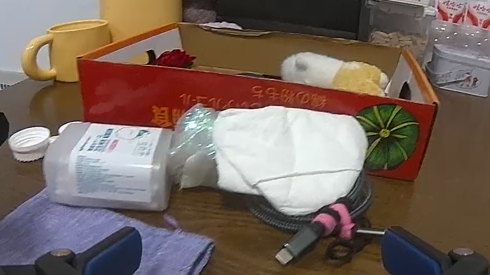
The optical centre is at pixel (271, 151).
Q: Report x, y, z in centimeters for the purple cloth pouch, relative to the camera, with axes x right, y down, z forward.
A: -14.3, 5.6, 20.9
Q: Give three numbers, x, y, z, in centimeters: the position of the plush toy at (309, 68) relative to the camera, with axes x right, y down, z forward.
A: 5.1, -7.6, 40.3
